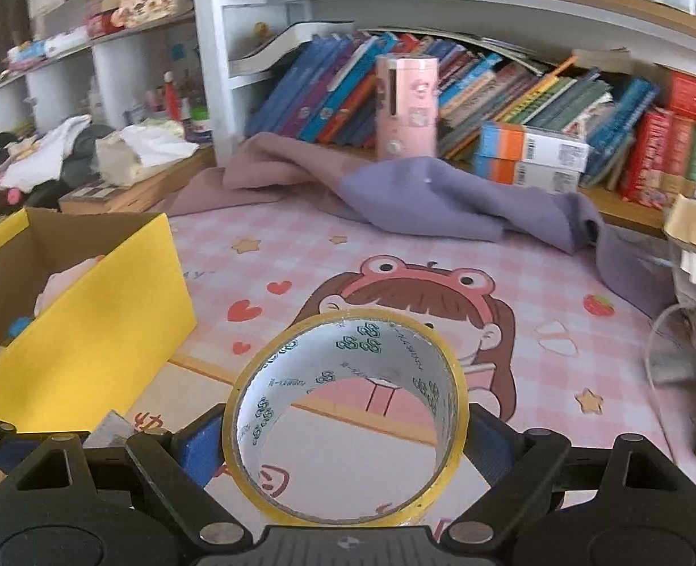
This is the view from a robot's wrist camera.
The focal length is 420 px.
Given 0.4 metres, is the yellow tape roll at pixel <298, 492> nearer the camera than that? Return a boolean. True
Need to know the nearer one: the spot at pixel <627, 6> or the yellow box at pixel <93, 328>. The yellow box at pixel <93, 328>
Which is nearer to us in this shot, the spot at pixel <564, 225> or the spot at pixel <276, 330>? The spot at pixel <276, 330>
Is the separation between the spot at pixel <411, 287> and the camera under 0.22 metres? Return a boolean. False
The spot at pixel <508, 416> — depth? 0.287 metres
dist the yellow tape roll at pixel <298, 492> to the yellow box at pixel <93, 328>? 0.178 metres
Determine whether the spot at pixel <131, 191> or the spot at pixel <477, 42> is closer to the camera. The spot at pixel <477, 42>
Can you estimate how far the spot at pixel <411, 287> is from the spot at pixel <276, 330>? 0.141 metres
